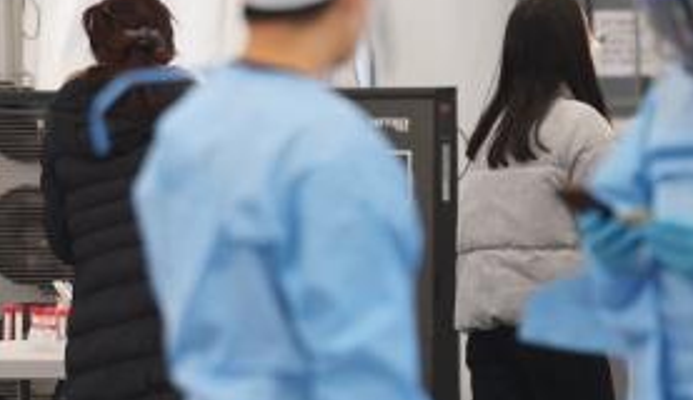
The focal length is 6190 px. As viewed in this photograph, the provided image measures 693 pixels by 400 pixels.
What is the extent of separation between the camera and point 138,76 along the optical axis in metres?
8.69

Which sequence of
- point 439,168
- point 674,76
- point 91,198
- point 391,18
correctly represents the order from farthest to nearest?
point 391,18 > point 439,168 > point 91,198 > point 674,76

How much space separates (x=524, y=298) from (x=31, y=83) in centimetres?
448

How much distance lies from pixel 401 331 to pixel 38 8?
14460mm

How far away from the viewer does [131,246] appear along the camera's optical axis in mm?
13918

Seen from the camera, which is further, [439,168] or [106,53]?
[439,168]

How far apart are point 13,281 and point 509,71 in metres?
3.13

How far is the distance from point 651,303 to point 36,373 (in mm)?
6962

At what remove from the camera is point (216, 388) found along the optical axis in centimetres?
729

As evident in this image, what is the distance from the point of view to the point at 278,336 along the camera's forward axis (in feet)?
23.8

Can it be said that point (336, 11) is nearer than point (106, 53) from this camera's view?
Yes

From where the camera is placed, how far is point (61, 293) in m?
17.7

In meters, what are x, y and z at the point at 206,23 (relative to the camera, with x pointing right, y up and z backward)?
(-0.49, 0.61, -21.46)

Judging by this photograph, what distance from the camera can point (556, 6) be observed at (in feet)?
52.7

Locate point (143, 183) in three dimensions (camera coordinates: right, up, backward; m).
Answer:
(-0.25, 0.02, -7.61)

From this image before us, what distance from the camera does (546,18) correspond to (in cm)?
1605

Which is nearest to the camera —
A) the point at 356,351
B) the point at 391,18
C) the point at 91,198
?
the point at 356,351

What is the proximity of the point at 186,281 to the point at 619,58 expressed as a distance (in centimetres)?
2079

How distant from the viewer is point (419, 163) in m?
18.6

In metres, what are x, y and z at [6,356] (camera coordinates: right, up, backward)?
(-0.88, -0.41, -16.08)

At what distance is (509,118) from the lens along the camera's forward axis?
53.2ft

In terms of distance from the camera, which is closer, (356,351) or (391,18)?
(356,351)

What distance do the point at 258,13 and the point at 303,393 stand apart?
567 mm
